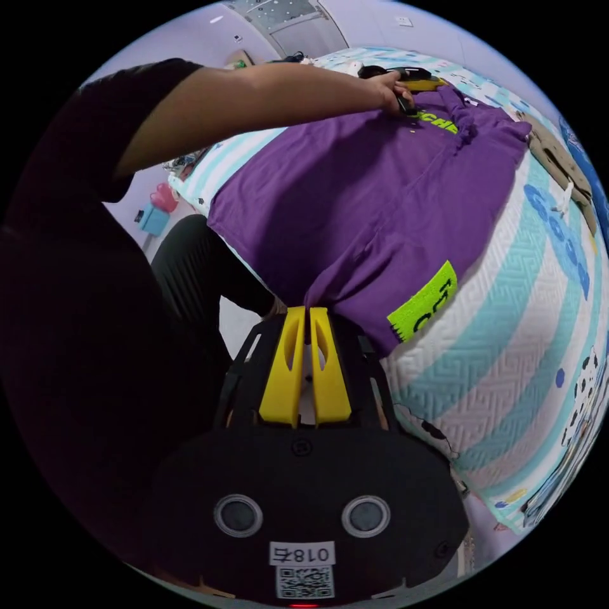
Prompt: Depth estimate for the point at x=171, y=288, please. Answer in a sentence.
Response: The point at x=171, y=288 appears at a camera distance of 335 mm.

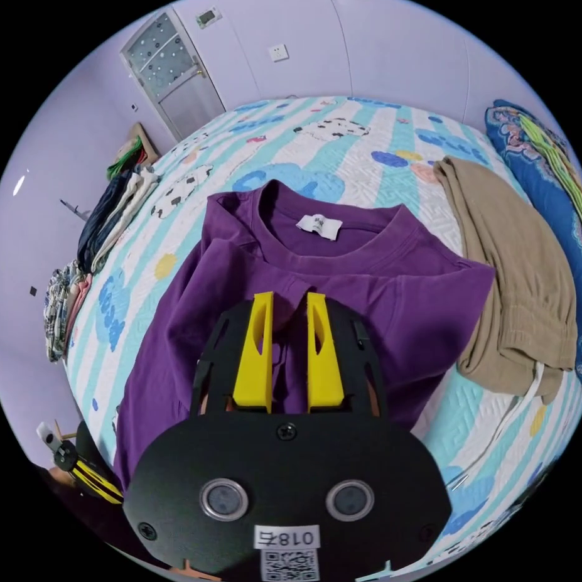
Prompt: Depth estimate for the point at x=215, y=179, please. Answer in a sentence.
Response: The point at x=215, y=179 appears at a camera distance of 349 mm.

